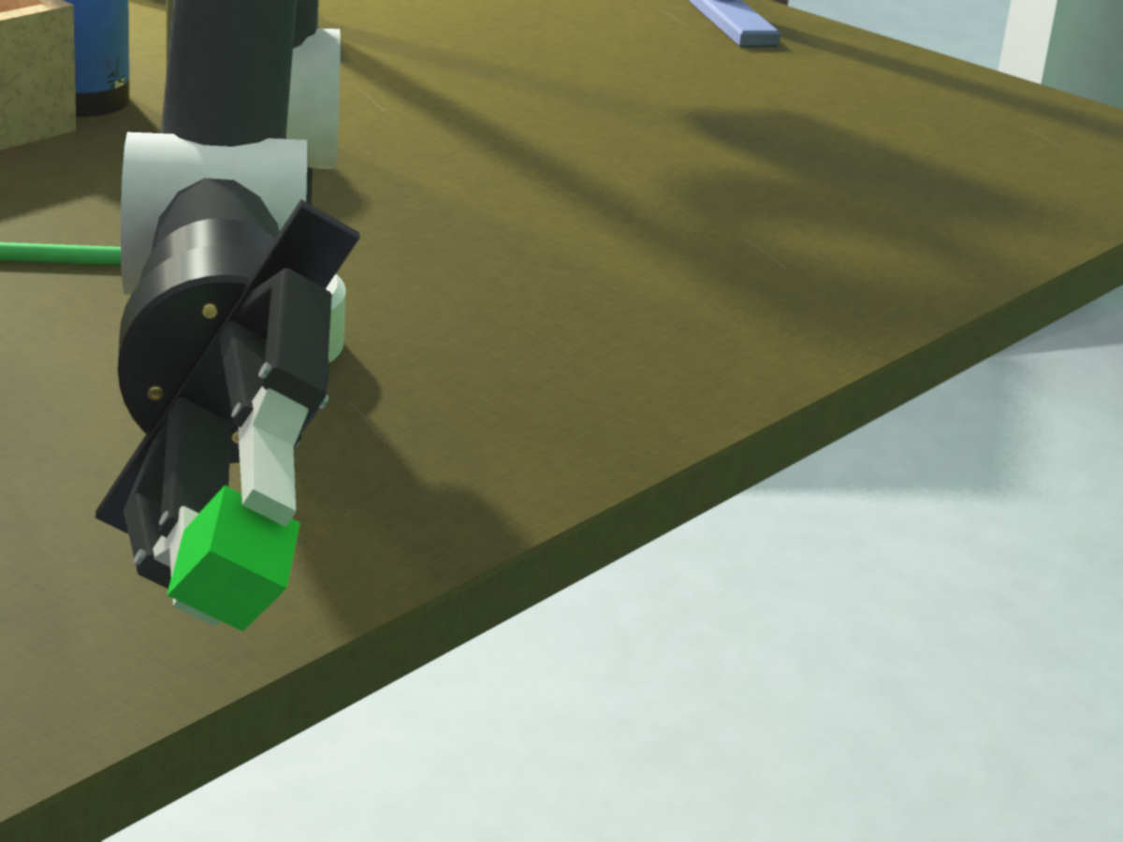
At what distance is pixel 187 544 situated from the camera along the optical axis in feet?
1.96

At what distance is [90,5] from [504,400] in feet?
1.38

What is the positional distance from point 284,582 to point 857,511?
2132 millimetres

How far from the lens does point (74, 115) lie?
1247 millimetres

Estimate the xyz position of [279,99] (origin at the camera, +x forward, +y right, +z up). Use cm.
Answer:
(82.6, -10.8, 12.3)

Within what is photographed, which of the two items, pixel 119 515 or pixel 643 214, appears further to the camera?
pixel 643 214

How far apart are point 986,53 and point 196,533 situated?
4036mm

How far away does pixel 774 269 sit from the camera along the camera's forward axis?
115.5 cm

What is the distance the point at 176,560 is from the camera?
0.60 metres

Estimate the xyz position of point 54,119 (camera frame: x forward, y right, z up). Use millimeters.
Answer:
(1237, -291, 173)

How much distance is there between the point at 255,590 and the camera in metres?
0.59

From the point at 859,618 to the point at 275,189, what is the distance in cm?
173.7

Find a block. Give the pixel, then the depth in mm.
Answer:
(233, 560), 578 mm

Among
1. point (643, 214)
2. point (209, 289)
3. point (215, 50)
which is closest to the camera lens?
point (209, 289)

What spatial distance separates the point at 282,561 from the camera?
58.9 cm

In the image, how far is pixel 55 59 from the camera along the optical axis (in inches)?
48.10

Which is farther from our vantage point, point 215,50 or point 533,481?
point 533,481

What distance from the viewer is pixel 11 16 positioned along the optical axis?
1.19 m
